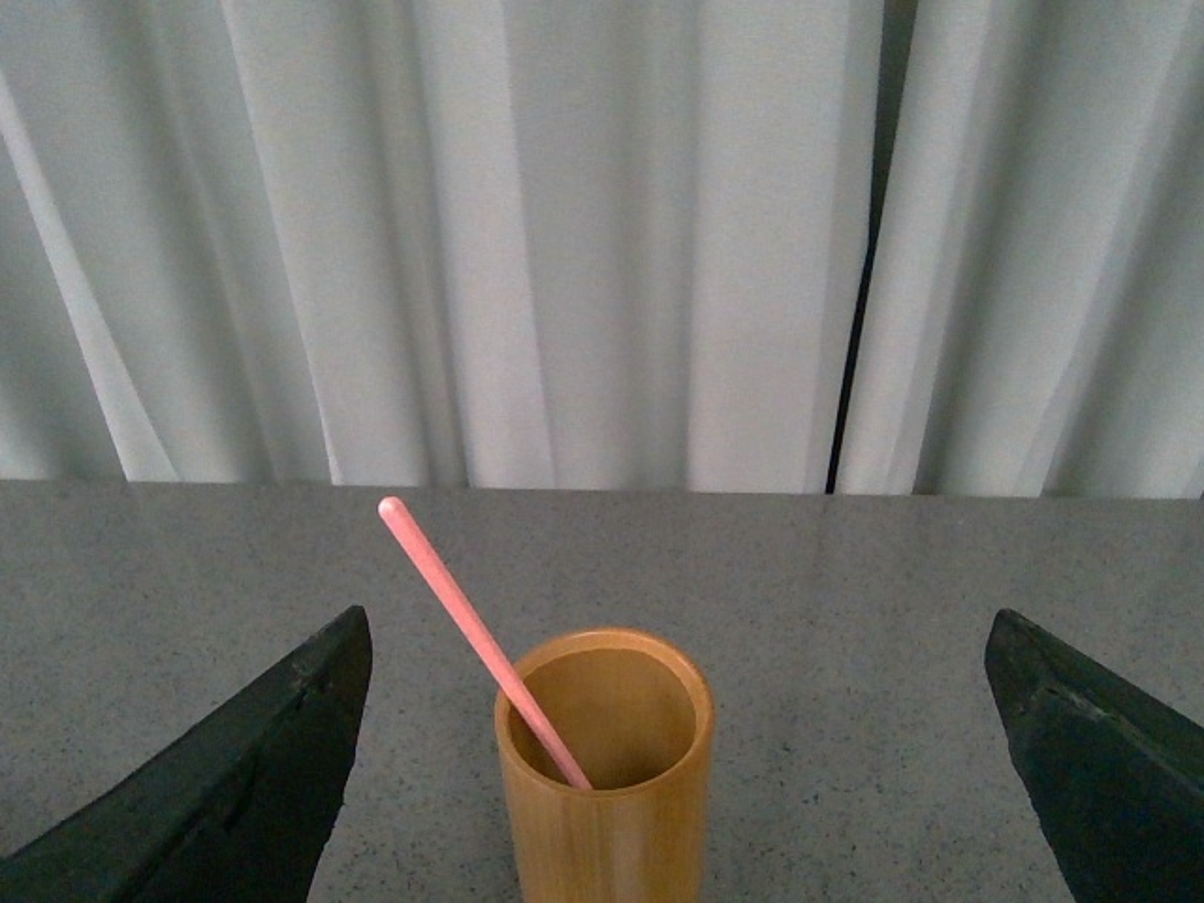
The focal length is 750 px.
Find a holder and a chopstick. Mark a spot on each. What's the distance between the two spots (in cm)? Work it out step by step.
Holder: pixel (606, 772), depth ≈ 34.4 cm
Chopstick: pixel (473, 633), depth ≈ 26.4 cm
Difference in the image plane ≈ 9.6 cm
Depth difference = 34.4 - 26.4 = 8.0 cm
Straight-line distance = √(difference in the image plane² + depth difference²) = √(9.6² + 8.0²) = 12.5 cm
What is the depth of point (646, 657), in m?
0.305
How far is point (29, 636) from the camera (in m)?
0.503
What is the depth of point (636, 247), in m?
0.573
